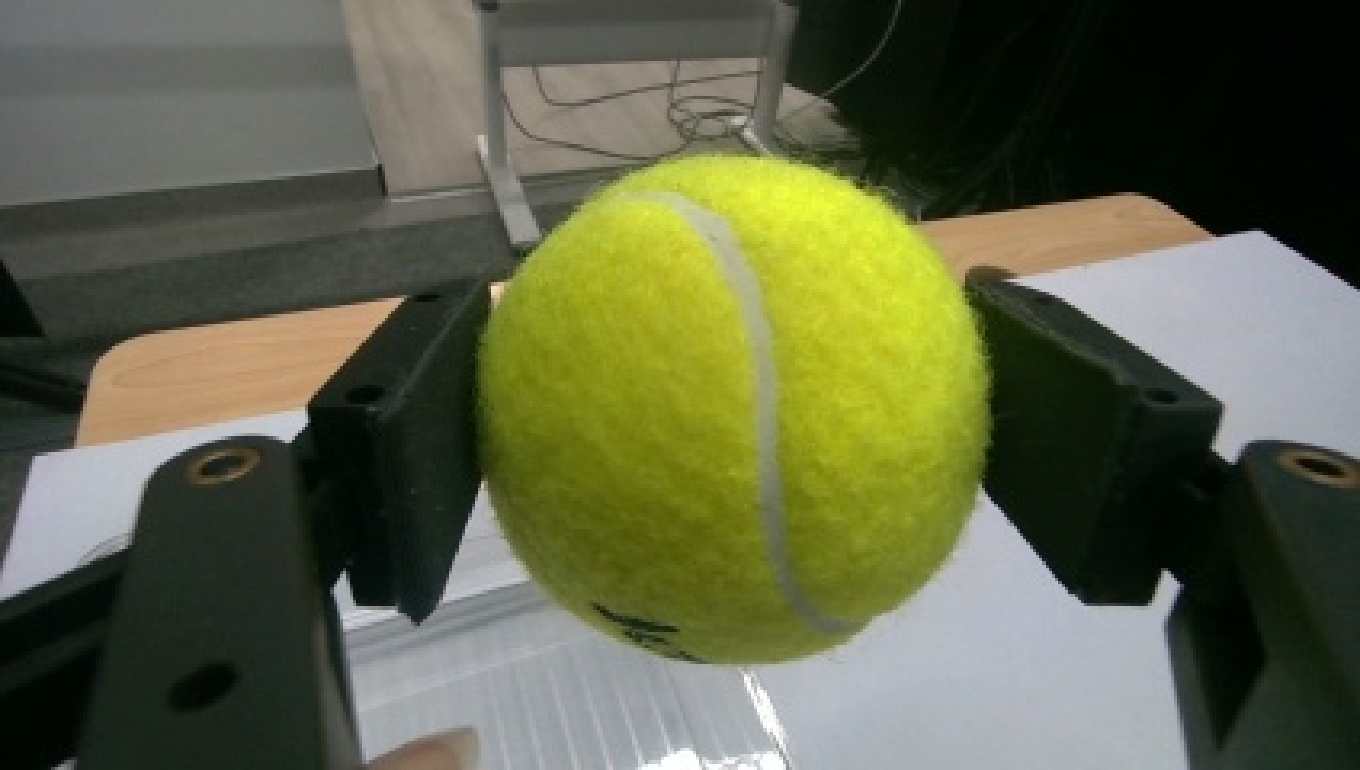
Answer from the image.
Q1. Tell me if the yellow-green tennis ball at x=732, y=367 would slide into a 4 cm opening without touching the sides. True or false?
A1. false

